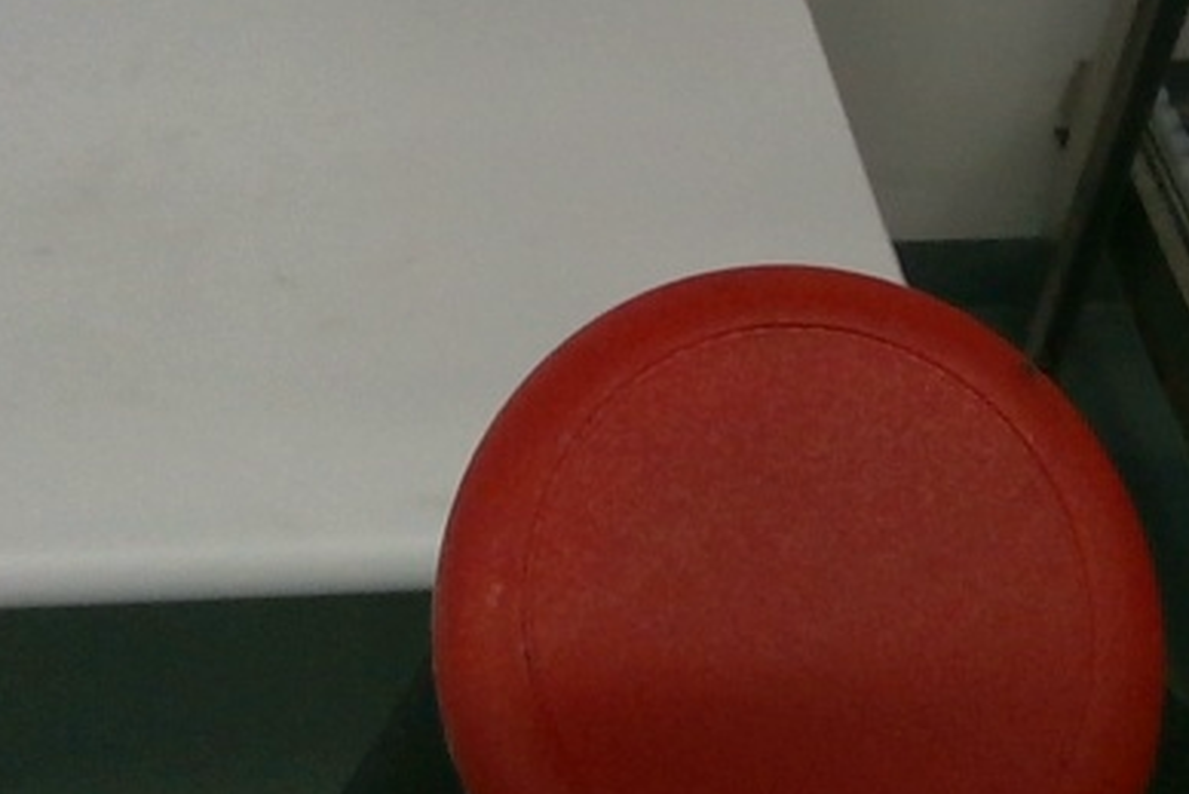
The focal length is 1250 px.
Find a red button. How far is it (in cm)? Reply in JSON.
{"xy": [801, 657], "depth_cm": 6.2}
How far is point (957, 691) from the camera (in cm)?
6.2
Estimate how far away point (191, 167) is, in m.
0.556
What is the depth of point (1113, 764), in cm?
6.2
